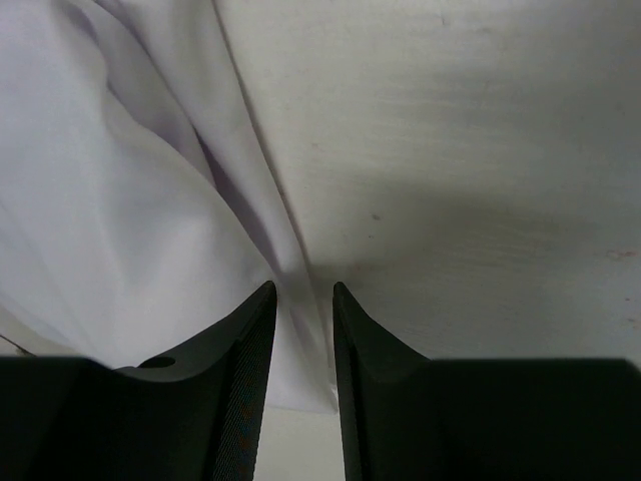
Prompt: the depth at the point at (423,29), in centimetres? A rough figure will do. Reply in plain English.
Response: Relative to the camera, the point at (423,29) sits at a depth of 9 cm.

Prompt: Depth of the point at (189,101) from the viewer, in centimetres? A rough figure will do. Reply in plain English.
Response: In camera coordinates, the point at (189,101) has a depth of 13 cm.

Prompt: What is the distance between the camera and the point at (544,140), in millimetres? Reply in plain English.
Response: Along the camera's viewing axis, the point at (544,140) is 90 mm out.

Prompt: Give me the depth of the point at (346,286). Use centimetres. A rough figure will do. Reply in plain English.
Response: The z-distance from the camera to the point at (346,286) is 15 cm.

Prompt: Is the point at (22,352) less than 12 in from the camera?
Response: no

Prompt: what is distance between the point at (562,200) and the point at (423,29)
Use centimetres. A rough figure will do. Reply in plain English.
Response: The distance of the point at (562,200) from the point at (423,29) is about 5 cm.

